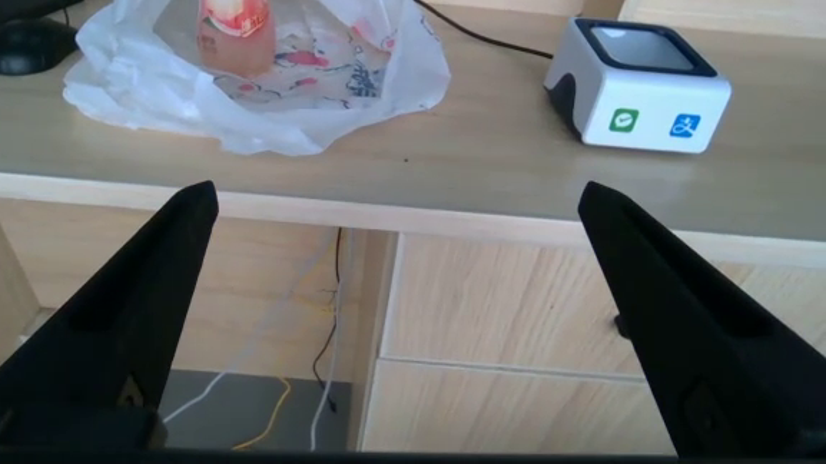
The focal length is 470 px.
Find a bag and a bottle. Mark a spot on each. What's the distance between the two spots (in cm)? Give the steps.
Bag: pixel (360, 72), depth ≈ 43.7 cm
Bottle: pixel (235, 32), depth ≈ 39.3 cm
Offset across the image ≈ 10.5 cm
Depth offset = 43.7 − 39.3 = 4.4 cm
Distance = √(offset across the image² + depth offset²) = √(10.5² + 4.4²) = 11.4 cm
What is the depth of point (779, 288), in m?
0.319
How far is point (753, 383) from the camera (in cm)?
7.1
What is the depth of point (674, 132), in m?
0.356
